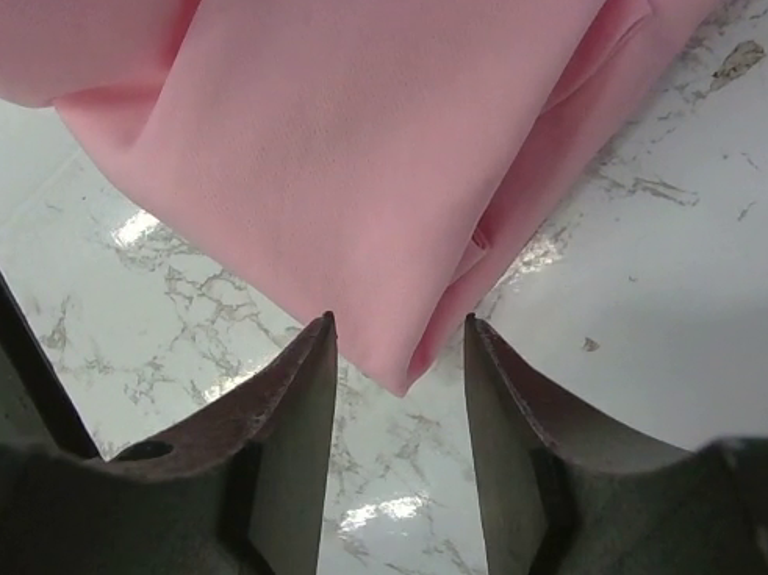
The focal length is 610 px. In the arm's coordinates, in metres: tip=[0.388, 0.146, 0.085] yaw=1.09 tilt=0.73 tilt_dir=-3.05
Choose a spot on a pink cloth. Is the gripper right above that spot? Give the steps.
Pink cloth: at (352, 80)
Where the gripper would land: (482, 271)
Gap right in the image ≈ -0.031 m
Gap up in the image ≈ 0.060 m
Image right, in the arm's axes = (cos(yaw), sin(yaw)) = (cos(1.09), sin(1.09)) = (0.462, 0.887)
Image up, in the arm's axes = (-sin(yaw), cos(yaw)) = (-0.887, 0.462)
Move = gap right × image right + gap up × image up = -0.031 × (0.462, 0.887) + 0.060 × (-0.887, 0.462) = (-0.068, 0.000) m
Target = tip + move = (0.388, 0.146) + (-0.068, 0.000) = (0.320, 0.146) m
Length of the move = √((-0.068)² + 0.000²) = 0.068 m
Lined up (within 0.02 m)? 0.068 ≥ 0.02, so no
